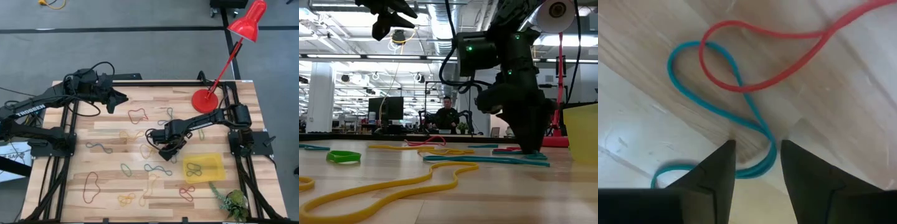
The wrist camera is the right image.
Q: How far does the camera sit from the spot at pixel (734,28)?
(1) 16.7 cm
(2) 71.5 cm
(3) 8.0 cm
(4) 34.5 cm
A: 3
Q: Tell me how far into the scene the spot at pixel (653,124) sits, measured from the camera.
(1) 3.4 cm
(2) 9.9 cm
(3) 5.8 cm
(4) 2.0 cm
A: 2
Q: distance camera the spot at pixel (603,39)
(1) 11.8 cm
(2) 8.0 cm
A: 2
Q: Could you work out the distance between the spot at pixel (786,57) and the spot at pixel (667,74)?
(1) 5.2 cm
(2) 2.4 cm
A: 1
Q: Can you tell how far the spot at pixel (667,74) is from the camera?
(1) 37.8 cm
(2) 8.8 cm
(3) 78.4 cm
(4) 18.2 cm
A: 2
